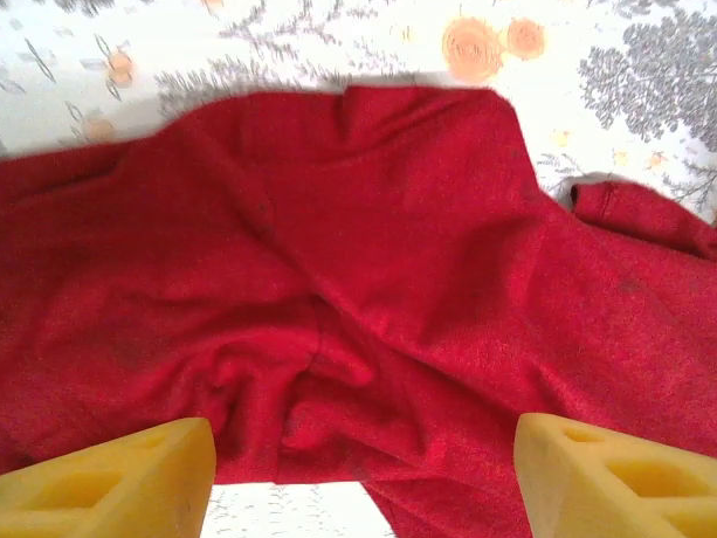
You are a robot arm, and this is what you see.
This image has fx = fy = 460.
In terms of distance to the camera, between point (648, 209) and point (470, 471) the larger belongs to point (648, 209).
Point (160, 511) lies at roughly 71 mm from the camera.
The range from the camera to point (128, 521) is 62 mm.
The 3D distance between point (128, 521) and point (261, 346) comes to 143 mm.
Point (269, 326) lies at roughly 202 mm from the camera.
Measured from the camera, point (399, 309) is 209 mm away.
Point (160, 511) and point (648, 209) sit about 295 mm from each other.
